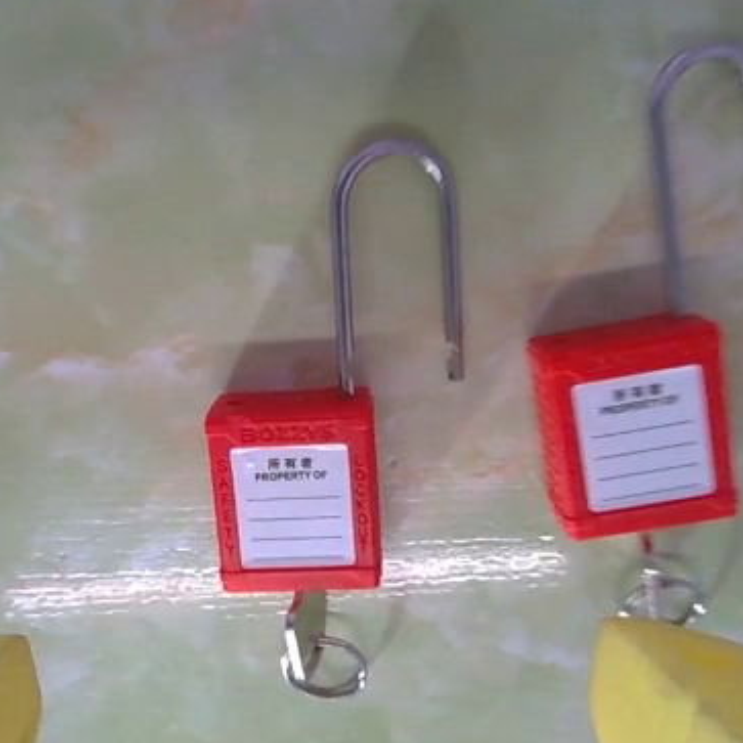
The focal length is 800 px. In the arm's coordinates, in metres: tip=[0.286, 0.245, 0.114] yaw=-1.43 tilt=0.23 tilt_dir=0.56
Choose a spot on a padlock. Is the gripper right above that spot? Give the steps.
Padlock: at (631, 394)
Spot straight below the gripper: (346, 425)
Offset right in the image ≈ 0.063 m
Offset up in the image ≈ 0.006 m
Image right, in the arm's axes = (cos(yaw), sin(yaw)) = (cos(-1.43), sin(-1.43)) = (0.140, -0.990)
Image up, in the arm's axes = (-sin(yaw), cos(yaw)) = (0.990, 0.140)
Move = offset right * image right + offset up * image up = 0.063 * (0.140, -0.990) + 0.006 * (0.990, 0.140) = (0.015, -0.062) m
New position = tip + move = (0.286, 0.245) + (0.015, -0.062) = (0.301, 0.183) m
Distance to move = sqrt(0.015^2 + (-0.062)^2) = 0.064 m
Lined up (within 0.02 m)? 0.064 >= 0.02, so no
